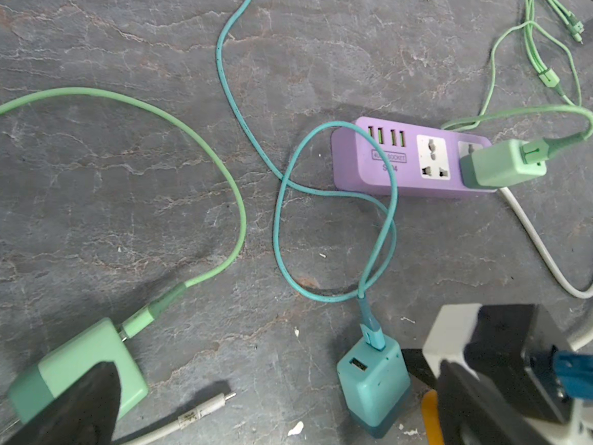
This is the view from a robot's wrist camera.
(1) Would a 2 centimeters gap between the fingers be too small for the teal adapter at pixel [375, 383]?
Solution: yep
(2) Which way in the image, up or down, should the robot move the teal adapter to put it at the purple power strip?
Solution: up
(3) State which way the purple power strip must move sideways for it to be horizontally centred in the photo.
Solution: left
